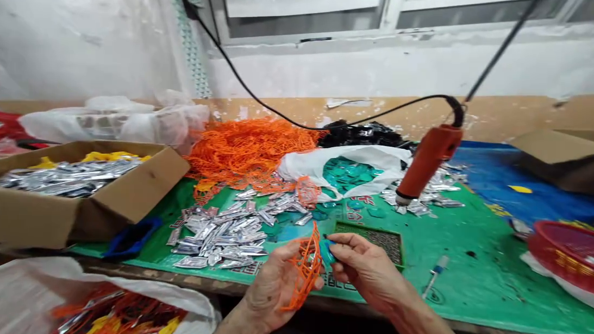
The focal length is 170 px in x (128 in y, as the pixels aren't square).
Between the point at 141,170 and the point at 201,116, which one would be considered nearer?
the point at 141,170

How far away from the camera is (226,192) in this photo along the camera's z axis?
572 mm

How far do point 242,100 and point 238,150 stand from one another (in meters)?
0.475

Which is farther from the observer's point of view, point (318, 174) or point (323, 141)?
point (323, 141)

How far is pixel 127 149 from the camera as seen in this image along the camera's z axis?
55.7 cm

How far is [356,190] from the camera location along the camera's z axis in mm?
539

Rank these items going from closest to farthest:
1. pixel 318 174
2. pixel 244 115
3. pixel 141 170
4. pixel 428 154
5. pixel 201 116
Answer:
pixel 428 154, pixel 141 170, pixel 318 174, pixel 201 116, pixel 244 115

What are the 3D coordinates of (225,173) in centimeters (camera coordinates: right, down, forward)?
(-26.7, 3.4, 63.9)

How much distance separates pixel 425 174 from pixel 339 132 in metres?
0.556

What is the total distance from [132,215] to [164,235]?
0.101 metres

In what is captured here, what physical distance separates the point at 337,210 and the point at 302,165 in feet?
0.684

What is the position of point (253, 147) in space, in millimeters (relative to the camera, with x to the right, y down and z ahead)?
(-181, -108, 719)

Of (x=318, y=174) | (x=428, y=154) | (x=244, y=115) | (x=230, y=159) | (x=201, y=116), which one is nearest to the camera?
(x=428, y=154)

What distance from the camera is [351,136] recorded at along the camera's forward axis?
78.3cm

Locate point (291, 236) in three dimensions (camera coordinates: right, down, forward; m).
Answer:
(-0.013, 0.216, 0.410)

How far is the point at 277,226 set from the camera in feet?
1.405

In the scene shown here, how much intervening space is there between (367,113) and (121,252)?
1.071 meters

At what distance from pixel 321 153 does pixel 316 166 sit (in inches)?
2.88

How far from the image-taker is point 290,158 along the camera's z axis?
0.627 metres

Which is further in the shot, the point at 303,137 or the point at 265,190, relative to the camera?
the point at 303,137

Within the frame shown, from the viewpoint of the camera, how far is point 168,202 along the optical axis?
53.2 centimetres

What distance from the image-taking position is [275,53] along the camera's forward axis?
2.481 feet

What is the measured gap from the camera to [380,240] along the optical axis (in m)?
0.369
